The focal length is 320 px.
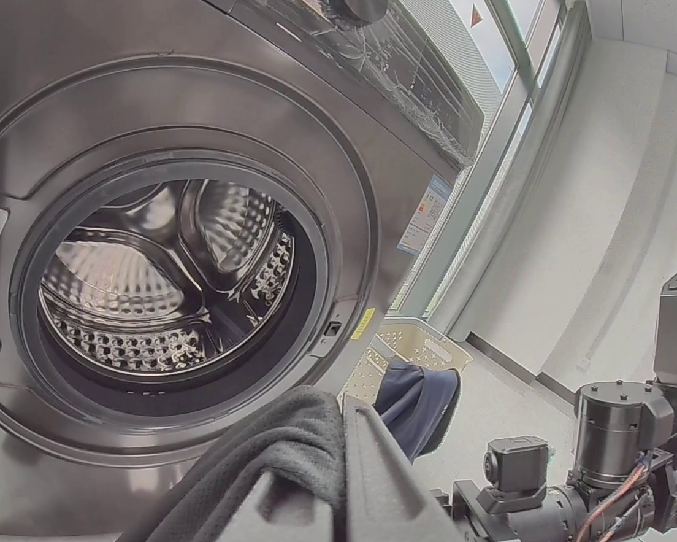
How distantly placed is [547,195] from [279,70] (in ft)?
7.782

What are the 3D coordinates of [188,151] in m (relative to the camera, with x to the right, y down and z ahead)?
(-0.112, -0.087, 0.212)

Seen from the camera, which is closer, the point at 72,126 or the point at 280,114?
the point at 72,126

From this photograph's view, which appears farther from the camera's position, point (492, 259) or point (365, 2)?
point (492, 259)

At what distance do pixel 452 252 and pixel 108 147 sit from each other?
2.087 m

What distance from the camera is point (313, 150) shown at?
0.916 ft

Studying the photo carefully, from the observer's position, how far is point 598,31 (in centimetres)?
160.4

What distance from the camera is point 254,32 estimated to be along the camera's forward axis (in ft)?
0.615

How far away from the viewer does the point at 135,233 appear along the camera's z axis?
47.3cm

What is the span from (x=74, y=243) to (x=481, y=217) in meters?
2.165

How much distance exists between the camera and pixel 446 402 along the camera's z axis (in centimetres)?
74.7

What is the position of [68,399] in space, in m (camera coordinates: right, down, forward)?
(-0.259, 0.132, 0.243)

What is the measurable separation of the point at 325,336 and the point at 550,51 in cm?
260.5

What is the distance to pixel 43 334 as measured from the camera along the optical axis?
236mm

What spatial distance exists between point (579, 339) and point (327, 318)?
2.518 m

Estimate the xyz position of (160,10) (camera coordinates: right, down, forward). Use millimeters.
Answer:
(-114, -164, 145)

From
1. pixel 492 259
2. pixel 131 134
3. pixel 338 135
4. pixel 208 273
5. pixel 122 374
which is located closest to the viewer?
pixel 131 134

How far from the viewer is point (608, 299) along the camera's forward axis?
1951 millimetres

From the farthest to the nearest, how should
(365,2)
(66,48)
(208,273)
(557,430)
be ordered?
(557,430) → (208,273) → (365,2) → (66,48)

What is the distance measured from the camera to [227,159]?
0.233 m

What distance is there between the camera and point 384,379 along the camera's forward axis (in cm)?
73.5

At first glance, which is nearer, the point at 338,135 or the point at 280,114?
the point at 280,114

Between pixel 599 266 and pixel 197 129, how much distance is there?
2462 millimetres
